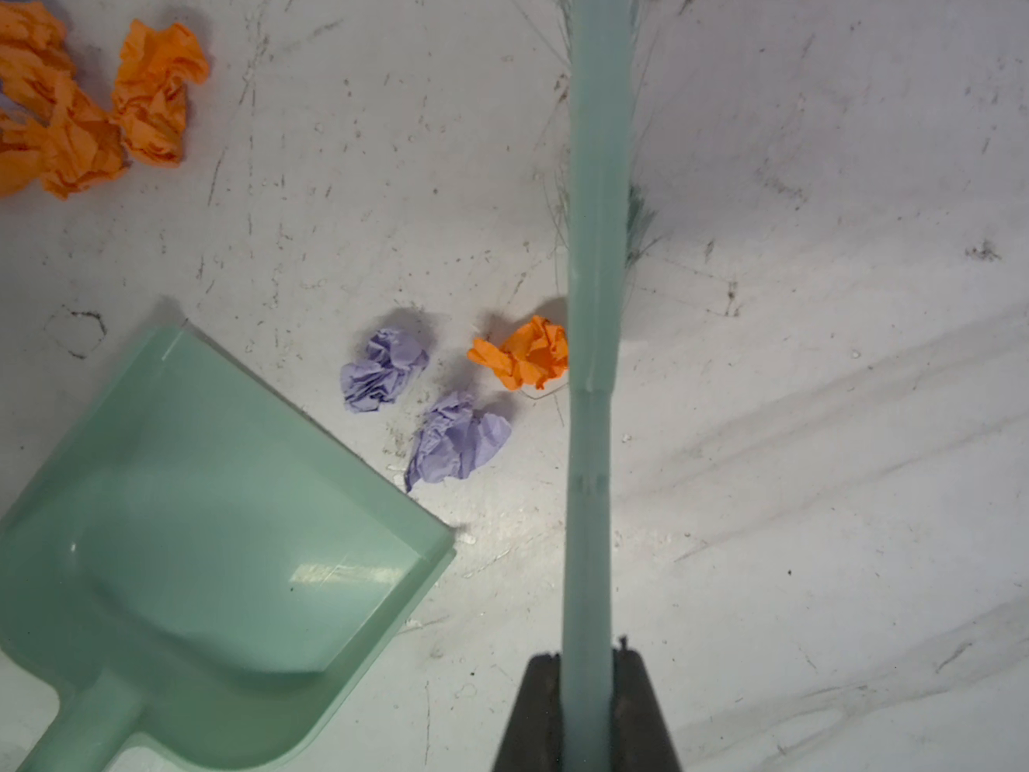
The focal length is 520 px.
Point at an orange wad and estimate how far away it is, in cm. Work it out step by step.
Pixel: (524, 355)
Edge pixels: (512, 334), (534, 388)
Apparent span = √((534 − 512)² + (388 − 334)²) = 58 px
True span ≈ 2.2 cm
Distance from the camera = focal length × true span / apparent span = 520 × 2.2 / 58 = 19.7 cm
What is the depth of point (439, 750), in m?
0.252
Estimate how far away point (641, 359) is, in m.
0.213
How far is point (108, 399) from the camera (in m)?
0.218
